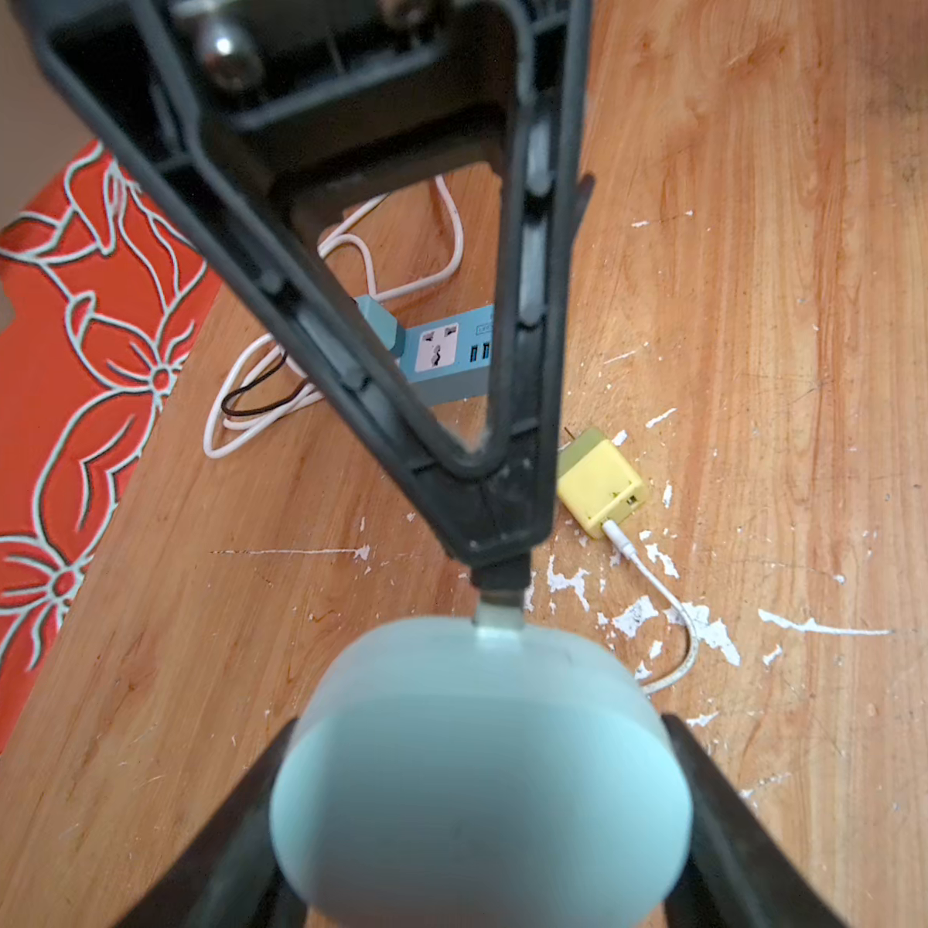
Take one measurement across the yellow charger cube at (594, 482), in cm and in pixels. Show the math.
Physical span ≈ 4.1 cm
Endpoints: (565, 507), (625, 458)
Apparent span = √((625 − 565)² + (507 − 458)²) = 77 px
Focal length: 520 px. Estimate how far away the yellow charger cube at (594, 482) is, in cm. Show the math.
Depth = focal length × physical span / apparent span = 520 × 4.1 / 77 = 27.7 cm
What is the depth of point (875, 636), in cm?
22.4
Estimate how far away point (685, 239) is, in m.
0.35
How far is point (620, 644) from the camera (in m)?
0.27
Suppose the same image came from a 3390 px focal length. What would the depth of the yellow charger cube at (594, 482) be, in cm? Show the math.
Depth = focal length × physical span / apparent span = 3390 × 4.1 / 77 = 180.5 cm
